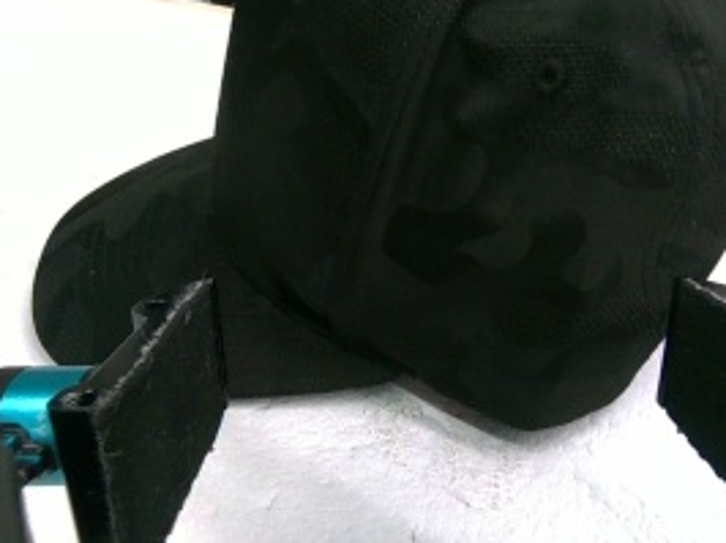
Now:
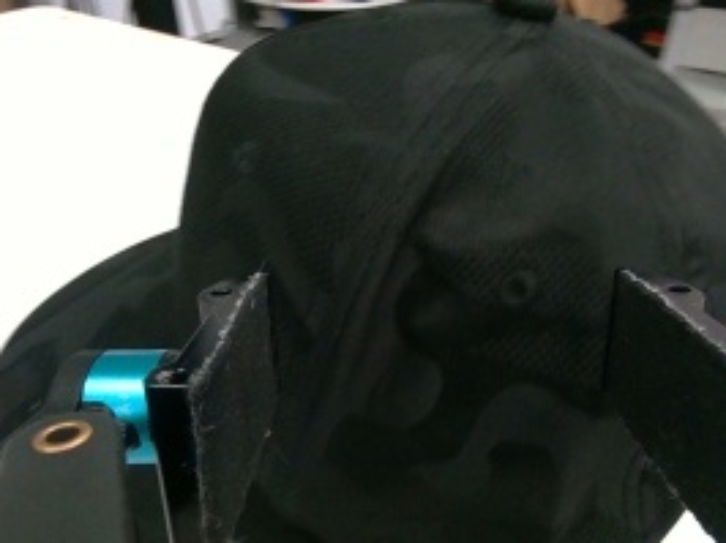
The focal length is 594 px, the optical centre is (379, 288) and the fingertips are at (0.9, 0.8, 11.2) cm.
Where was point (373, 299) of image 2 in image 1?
[427, 87]
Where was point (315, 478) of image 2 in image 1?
[369, 272]
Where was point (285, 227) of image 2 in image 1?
[344, 40]
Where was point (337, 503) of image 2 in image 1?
[393, 292]
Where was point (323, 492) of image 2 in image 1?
[380, 283]
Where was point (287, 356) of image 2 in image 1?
[349, 155]
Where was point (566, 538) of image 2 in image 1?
[598, 301]
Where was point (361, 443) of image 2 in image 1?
[415, 227]
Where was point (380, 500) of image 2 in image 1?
[432, 284]
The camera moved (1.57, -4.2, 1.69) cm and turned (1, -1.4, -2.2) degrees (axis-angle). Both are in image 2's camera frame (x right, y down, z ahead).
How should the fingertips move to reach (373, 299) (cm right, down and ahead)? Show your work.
Same point in image 1: (427, 87)
Lens distortion: small
Without the rotation = (427, 87) rotated by (-1, 1.4, 2.2) degrees = (449, 100)
Disparity in y = 100 - 299 = -199 px
Pixels from centre = 100 - 288 = -188 px
Depth = (focal length * move down - pixels from centre * move ahead) / disparity = (594 * (-4.2) - (-188) * 1.69) / (-199) = (-2494.8 - (-317.72)) / (-199) = -2177.08 / (-199) = 10.9 cm
Right of the camera = (x - centre x) * depth / focal length = (373 - 379) * 10.9 / 594 = -0.1 cm
Down from the camera = (y - centre y) * depth / focal length = (299 - 288) * 10.9 / 594 = 0.2 cm
Offset = (right, down, depth) - fingertips = (-0.1, 0.2, 10.9) - (0.9, 0.8, 11.2) = (-1.0, -0.6, -0.3) cm
Would closing now pinch that exact spot? yes
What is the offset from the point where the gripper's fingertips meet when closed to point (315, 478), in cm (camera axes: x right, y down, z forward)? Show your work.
Same point in image 1: (369, 272)
Lens distortion: small
Without the rotation = (369, 272) rotated by (-1, 1.4, 2.2) degrees = (384, 282)
Disparity in y = 282 - 478 = -196 px
Pixels from centre = 282 - 288 = -6 px
Depth = (focal length * move down - pixels from centre * move ahead) / disparity = (594 * (-4.2) - (-6) * 1.69) / (-196) = (-2494.8 - (-10.14)) / (-196) = -2484.66 / (-196) = 12.7 cm
Right of the camera = (x - centre x) * depth / focal length = (315 - 379) * 12.7 / 594 = -1.4 cm
Down from the camera = (y - centre y) * depth / focal length = (478 - 288) * 12.7 / 594 = 4.1 cm
Offset = (right, down, depth) - fingertips = (-1.4, 4.1, 12.7) - (0.9, 0.8, 11.2) = (-2.3, 3.3, 1.5) cm
Would closing now pinch that exact spot? no
